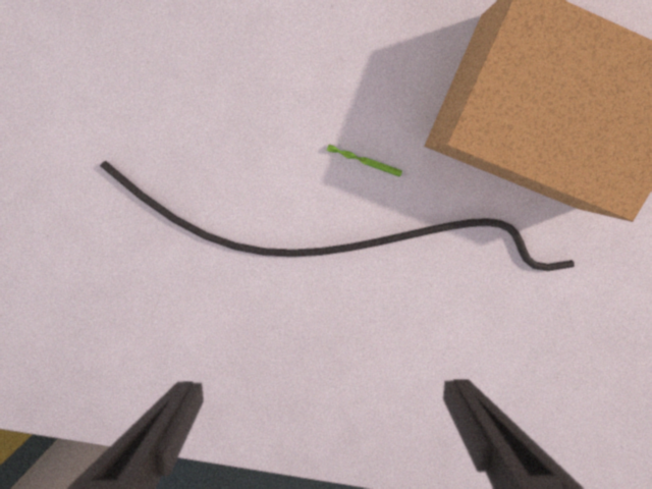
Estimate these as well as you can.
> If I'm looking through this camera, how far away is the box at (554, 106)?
216 mm
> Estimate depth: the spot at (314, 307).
308 mm
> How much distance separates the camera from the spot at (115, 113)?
272 mm
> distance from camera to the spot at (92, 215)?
291 mm
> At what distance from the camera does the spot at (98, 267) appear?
301 mm
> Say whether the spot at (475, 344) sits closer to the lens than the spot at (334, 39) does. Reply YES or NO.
NO
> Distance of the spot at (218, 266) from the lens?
300 mm
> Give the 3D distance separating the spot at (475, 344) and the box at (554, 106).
191 mm
